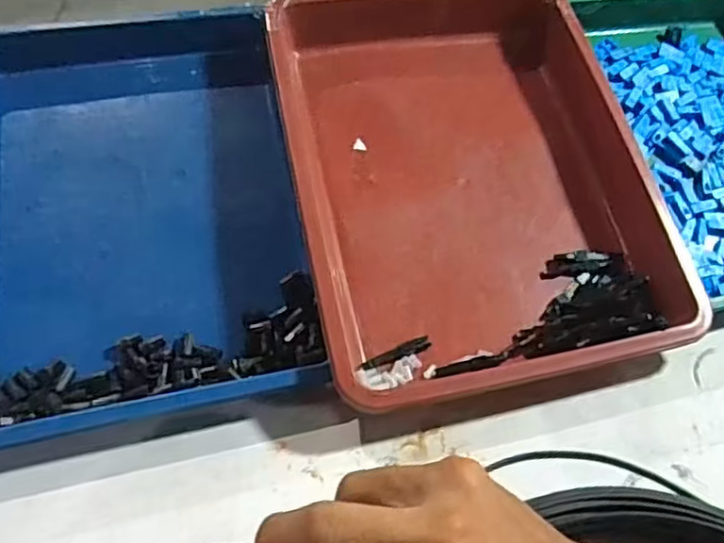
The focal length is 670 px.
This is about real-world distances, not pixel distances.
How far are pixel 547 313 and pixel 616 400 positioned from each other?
7.6 centimetres

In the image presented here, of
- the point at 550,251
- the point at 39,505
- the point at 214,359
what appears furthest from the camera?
the point at 550,251

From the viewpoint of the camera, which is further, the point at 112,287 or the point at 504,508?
the point at 112,287

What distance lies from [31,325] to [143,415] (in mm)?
102

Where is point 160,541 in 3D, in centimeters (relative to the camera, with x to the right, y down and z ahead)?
(-10.9, 14.7, 40.0)

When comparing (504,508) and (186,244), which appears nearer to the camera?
(504,508)

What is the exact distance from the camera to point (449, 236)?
20.51 inches

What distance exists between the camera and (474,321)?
49.2 centimetres

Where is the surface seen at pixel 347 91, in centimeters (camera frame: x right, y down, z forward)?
(-1.1, -15.4, 56.7)

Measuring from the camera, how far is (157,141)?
0.542 metres

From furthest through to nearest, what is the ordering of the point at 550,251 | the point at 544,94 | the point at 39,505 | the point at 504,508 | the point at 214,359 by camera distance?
1. the point at 544,94
2. the point at 550,251
3. the point at 214,359
4. the point at 39,505
5. the point at 504,508

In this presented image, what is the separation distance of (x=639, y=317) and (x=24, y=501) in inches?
15.75

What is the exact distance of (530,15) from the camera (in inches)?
23.12

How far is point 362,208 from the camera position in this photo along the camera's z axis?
521 millimetres

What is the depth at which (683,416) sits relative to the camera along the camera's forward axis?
443mm

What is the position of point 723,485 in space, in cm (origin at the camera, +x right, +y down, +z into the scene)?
(22.3, 13.2, 40.7)

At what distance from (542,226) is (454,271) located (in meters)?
0.082

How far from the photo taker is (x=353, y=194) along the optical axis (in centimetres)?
52.6

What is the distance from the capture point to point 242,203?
522 mm

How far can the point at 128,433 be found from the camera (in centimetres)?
44.0

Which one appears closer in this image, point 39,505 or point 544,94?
point 39,505

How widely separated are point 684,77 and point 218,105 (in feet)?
1.395
